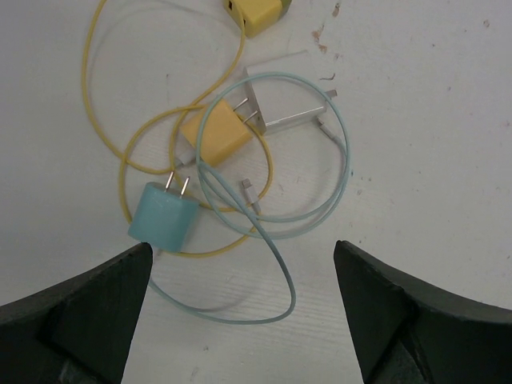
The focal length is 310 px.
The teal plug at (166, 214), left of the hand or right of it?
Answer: Left
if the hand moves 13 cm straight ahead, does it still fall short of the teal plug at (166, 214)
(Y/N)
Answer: N
